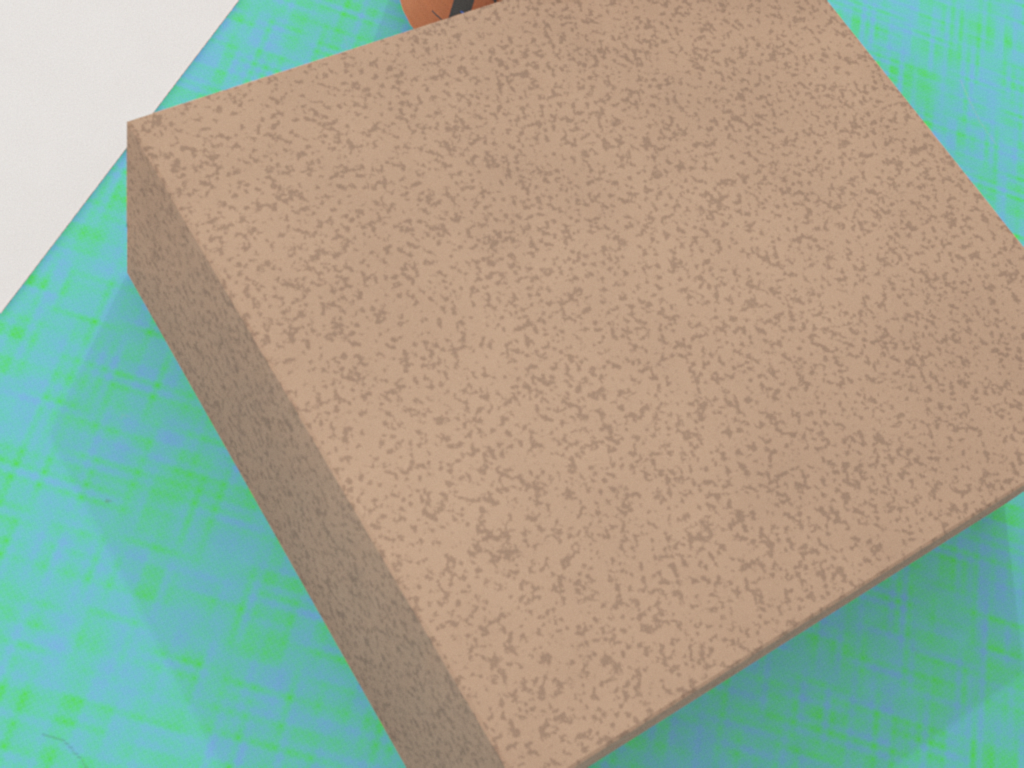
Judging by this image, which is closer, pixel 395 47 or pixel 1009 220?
pixel 395 47

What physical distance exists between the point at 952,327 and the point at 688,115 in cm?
9.7

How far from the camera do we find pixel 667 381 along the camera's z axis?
1.181 ft

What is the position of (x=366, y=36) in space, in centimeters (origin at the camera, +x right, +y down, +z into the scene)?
(-5.2, -12.3, 48.8)

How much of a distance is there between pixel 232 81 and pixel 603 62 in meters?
0.136

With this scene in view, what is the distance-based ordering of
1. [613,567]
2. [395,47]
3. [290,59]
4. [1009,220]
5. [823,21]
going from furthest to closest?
[1009,220], [290,59], [823,21], [395,47], [613,567]

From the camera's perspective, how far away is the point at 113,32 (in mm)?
461

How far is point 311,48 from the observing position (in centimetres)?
47.9

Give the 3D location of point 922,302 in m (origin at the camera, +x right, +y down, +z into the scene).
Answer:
(0.117, -0.023, 0.393)

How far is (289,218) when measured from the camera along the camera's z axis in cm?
35.4

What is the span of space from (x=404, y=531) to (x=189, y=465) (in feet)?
0.339

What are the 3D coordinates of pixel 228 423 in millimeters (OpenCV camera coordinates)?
(-80, 11, 390)

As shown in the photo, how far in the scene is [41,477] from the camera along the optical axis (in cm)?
38.8

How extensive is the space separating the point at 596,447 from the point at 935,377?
104 mm

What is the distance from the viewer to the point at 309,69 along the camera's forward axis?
14.86 inches

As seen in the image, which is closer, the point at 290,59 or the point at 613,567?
the point at 613,567

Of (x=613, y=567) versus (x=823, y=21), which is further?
(x=823, y=21)

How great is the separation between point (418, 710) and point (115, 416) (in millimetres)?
130

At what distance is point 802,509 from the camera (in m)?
0.352

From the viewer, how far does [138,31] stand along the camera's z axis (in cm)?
46.4

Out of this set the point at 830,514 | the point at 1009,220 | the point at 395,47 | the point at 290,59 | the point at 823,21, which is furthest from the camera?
the point at 1009,220

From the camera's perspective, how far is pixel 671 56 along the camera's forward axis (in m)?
0.412
